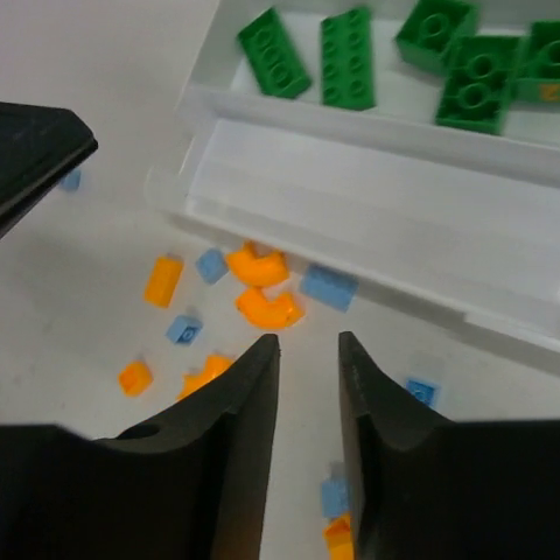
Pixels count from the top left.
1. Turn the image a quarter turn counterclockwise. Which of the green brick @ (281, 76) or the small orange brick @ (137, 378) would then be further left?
The green brick
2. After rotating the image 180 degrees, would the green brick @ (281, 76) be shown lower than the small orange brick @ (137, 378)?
Yes
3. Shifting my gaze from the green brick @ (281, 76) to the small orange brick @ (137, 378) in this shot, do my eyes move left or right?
Left
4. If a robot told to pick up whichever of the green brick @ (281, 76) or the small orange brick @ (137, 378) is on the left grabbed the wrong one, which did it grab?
The green brick
